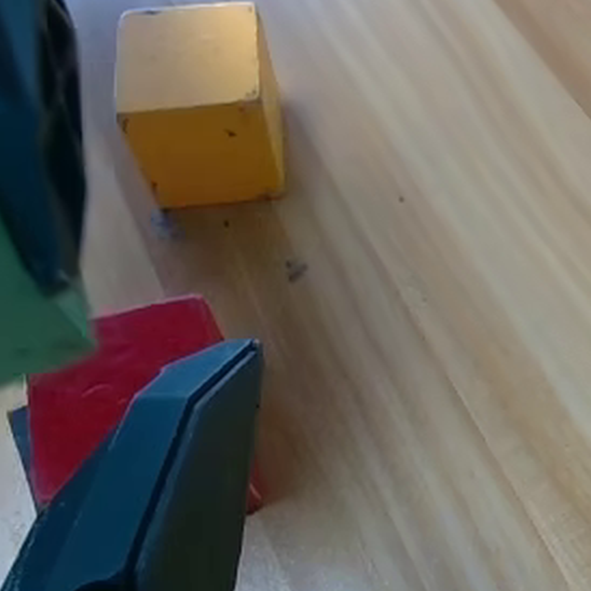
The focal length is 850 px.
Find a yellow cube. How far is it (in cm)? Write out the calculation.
Location: (201, 113)
Edge pixels: (188, 4), (209, 204)
Size in the image = √((209 − 188)² + (204 − 4)²) = 201 px
Actual size ≈ 5.6 cm
Distance from the camera = focal length × actual size / size in the image = 850 × 5.6 / 201 = 23.7 cm
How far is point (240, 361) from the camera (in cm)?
11.8
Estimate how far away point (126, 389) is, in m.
0.189
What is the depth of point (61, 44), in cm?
12.8
